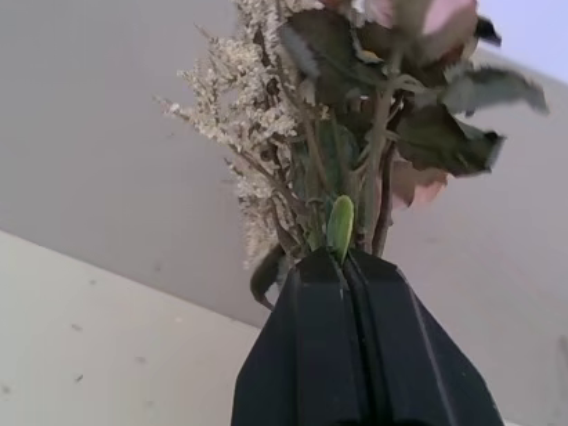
From the camera's viewpoint, the closer of the bouquet at pixel (358, 127) and the surface at (143, 198) is the bouquet at pixel (358, 127).
Looking through the camera, the surface at (155, 228) is about 11 inches away.
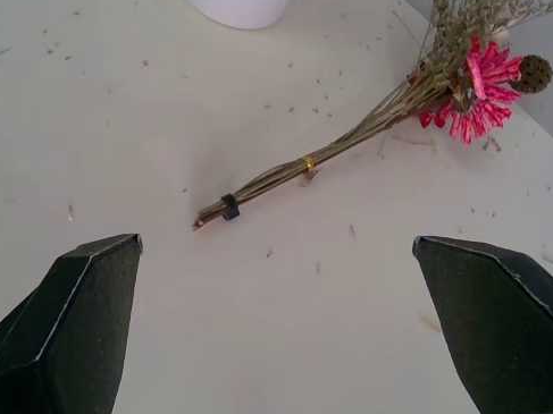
From the camera's viewpoint, the closer of the daisy bouquet at pixel (419, 103) and the surface at (52, 290) is the surface at (52, 290).
Looking through the camera, the surface at (142, 125) is about 9 inches away.
